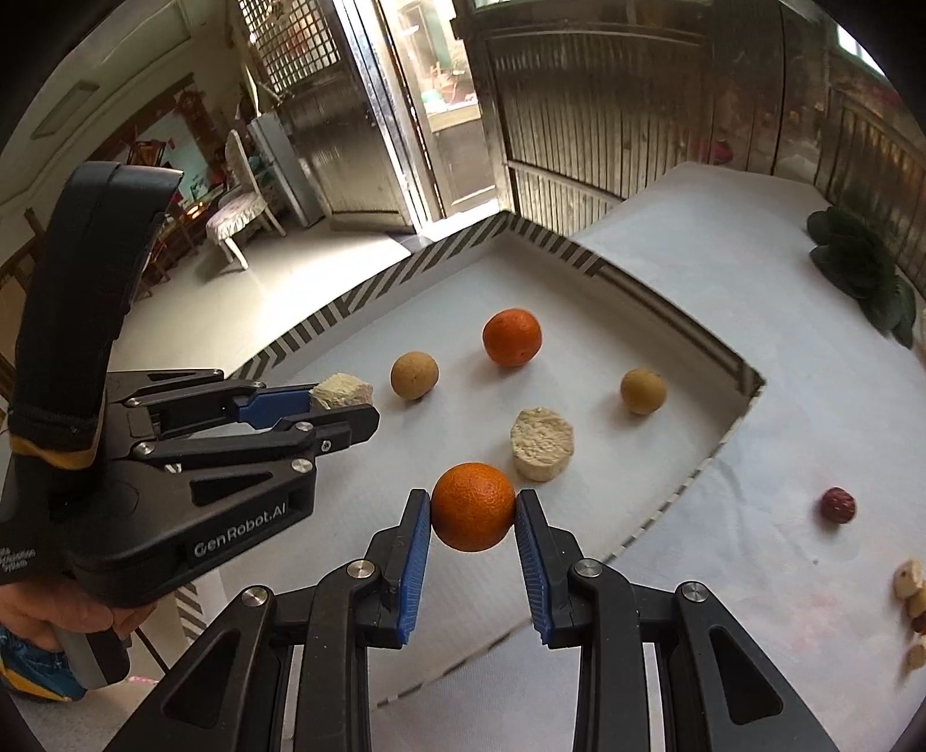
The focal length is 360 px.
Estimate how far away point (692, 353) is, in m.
0.171
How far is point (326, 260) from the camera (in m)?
1.888
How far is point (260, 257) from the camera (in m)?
2.223
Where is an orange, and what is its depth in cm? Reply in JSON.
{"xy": [474, 497], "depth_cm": 11.5}
